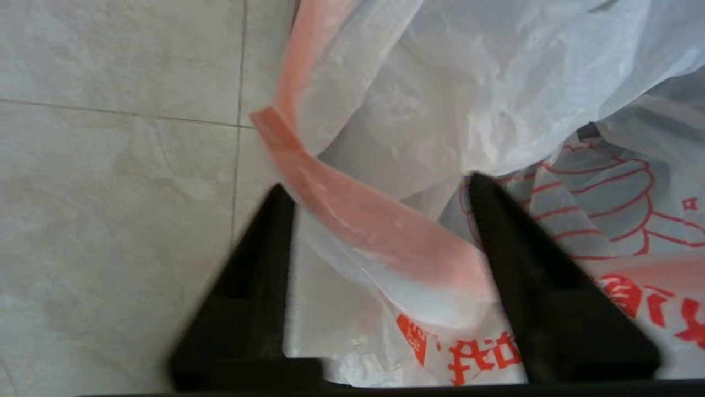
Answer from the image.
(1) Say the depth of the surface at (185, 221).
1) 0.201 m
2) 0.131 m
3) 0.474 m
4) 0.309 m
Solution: 3) 0.474 m
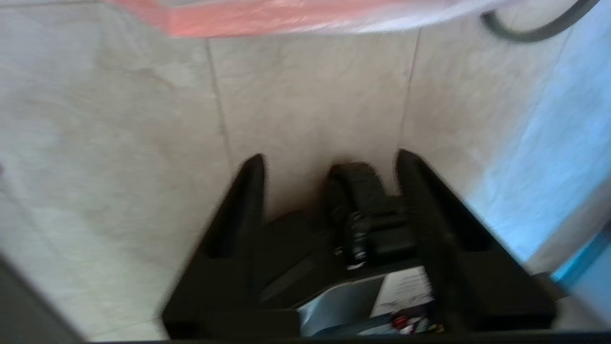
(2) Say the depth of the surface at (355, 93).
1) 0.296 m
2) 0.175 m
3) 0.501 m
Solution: 3) 0.501 m
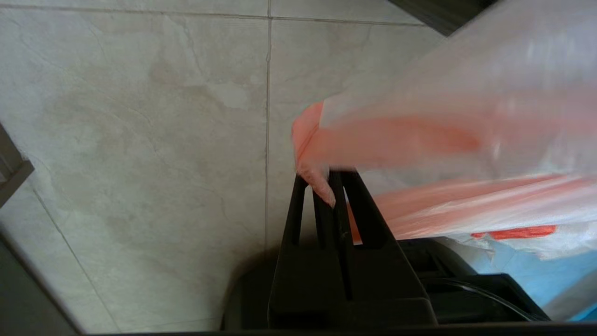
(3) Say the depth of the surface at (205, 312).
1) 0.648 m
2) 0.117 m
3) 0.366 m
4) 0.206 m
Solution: 1) 0.648 m
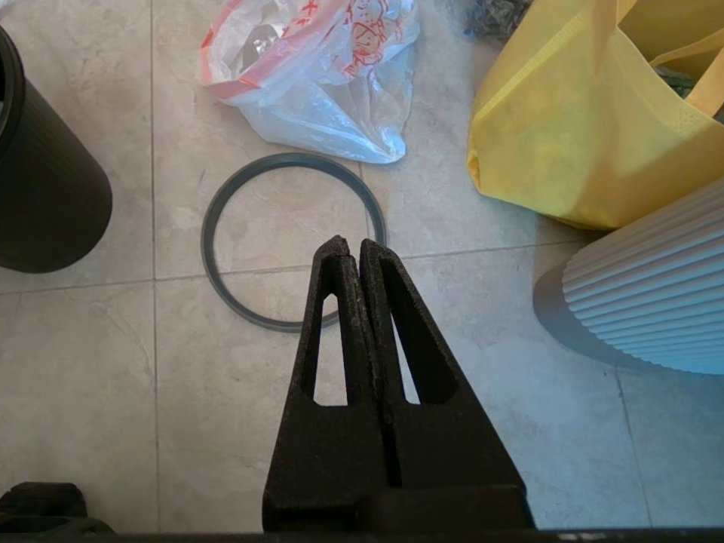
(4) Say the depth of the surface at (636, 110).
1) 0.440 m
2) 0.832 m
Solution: 1) 0.440 m
